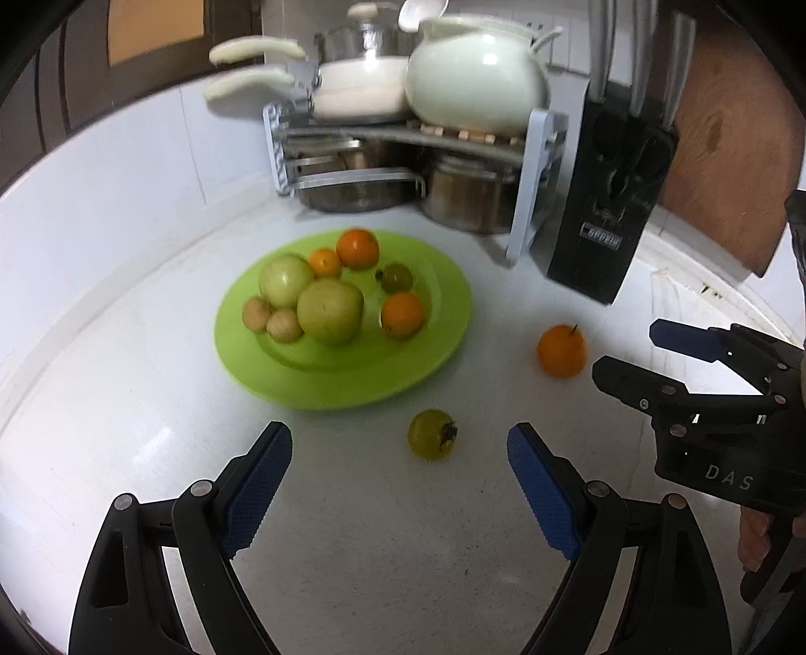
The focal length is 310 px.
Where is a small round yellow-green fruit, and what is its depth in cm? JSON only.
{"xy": [432, 434], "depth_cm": 16.7}
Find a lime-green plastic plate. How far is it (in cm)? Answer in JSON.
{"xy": [433, 353], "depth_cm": 21.4}
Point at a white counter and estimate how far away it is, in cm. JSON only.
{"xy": [353, 554], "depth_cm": 14.0}
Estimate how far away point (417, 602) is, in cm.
12.1
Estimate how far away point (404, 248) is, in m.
0.308
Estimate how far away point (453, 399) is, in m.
0.209
